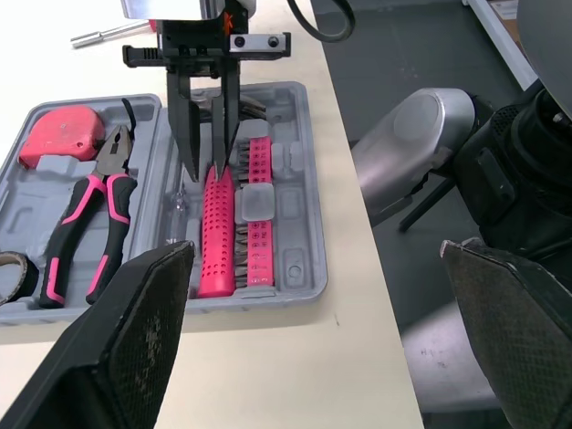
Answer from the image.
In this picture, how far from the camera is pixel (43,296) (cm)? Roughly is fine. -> Along the camera's viewing axis, pixel (43,296) is 22 cm out.
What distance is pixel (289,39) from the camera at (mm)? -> In this image, the depth of pixel (289,39) is roughly 212 mm.
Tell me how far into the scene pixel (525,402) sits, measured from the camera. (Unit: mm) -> The depth of pixel (525,402) is 67 mm.
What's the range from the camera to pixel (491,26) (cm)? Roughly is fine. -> The distance between the lens and pixel (491,26) is 122 cm.
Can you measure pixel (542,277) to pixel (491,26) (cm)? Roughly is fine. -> As the crow flies, pixel (542,277) to pixel (491,26) is 148 cm.
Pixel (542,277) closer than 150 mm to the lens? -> yes
